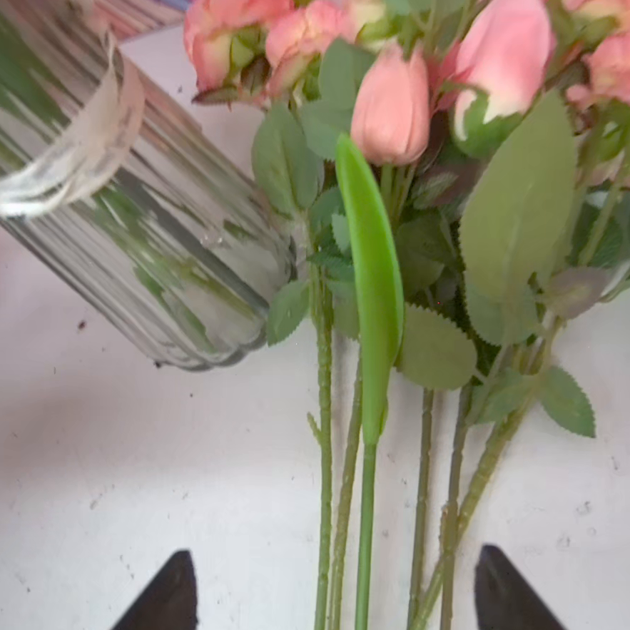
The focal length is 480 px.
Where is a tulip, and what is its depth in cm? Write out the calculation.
Position in the image: (389, 130)
Edge pixels: (388, 163), (394, 42)
Size in the image = √((394 − 388)² + (163 − 42)²) = 121 px
Actual size ≈ 4.9 cm
Distance = focal length × actual size ÷ size in the image = 480 × 4.9 ÷ 121 = 19.4 cm
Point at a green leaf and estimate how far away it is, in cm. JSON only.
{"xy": [565, 400], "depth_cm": 20.4}
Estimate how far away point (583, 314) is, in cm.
22.8
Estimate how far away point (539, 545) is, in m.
0.20
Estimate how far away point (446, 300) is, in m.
0.21
